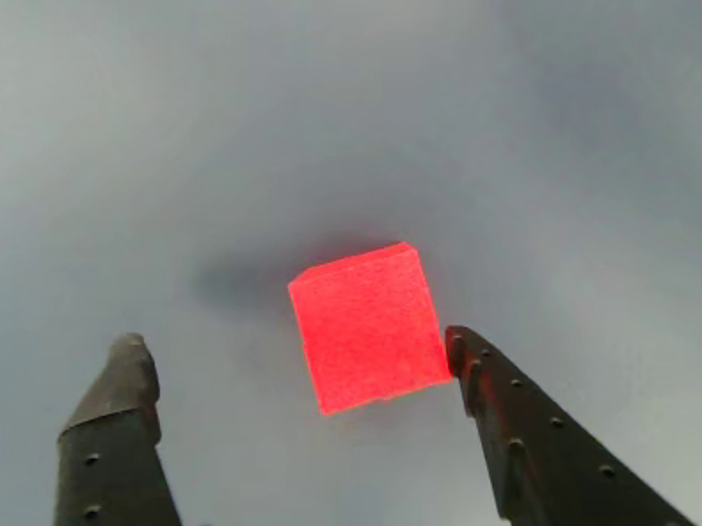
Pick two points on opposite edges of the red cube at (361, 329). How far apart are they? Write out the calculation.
True size: about 3.8 cm
Edges: (303, 345), (434, 310)
Size in pixels = sqrt((434 - 303)^2 + (345 - 310)^2) = 136 px
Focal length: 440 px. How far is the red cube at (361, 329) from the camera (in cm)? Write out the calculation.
Depth = focal length * true size / size in pixels = 440 * 3.8 / 136 = 12.3 cm
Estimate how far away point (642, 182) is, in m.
0.168
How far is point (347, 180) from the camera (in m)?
0.162
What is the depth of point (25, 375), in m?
0.149
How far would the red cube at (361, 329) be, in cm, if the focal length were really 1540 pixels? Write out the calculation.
Depth = focal length * true size / size in pixels = 1540 * 3.8 / 136 = 43.0 cm
